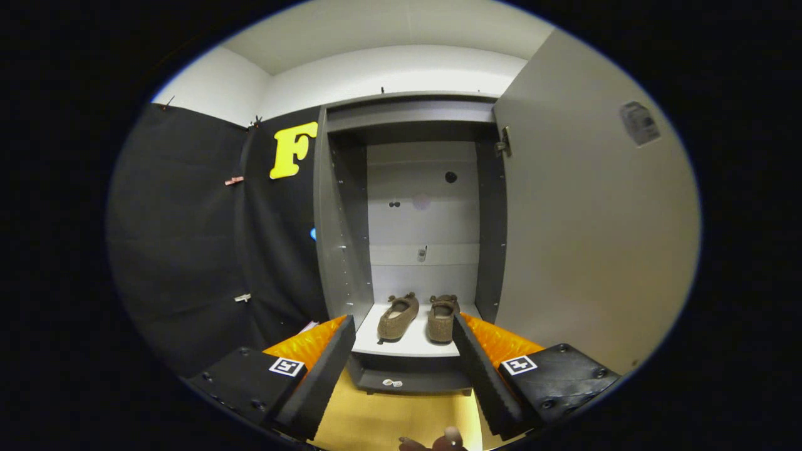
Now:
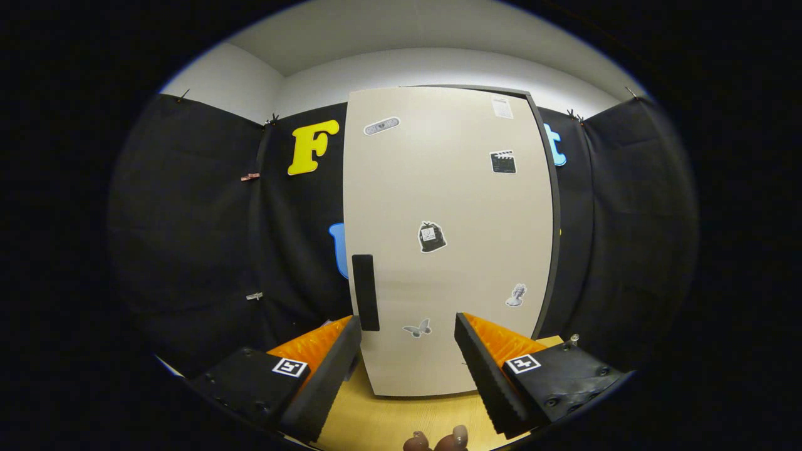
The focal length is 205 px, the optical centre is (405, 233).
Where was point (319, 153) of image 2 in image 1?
[300, 156]
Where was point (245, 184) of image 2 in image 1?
[230, 188]
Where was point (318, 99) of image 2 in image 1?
[302, 100]
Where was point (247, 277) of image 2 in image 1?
[235, 279]
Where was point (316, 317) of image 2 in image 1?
[302, 317]
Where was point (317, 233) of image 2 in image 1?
[299, 235]
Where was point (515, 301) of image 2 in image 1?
hidden
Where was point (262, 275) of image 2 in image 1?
[250, 278]
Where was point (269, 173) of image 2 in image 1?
[252, 176]
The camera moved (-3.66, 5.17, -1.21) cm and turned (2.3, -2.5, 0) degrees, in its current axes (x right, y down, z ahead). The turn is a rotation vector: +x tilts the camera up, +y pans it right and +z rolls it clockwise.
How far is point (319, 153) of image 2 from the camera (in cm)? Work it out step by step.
Match in image 1: (300, 156)
Lens distortion: too large to triangulate
Depth ≈ 81.5 cm
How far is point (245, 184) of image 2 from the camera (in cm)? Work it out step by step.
Match in image 1: (230, 188)
Lens distortion: too large to triangulate
Depth ≈ 78.1 cm
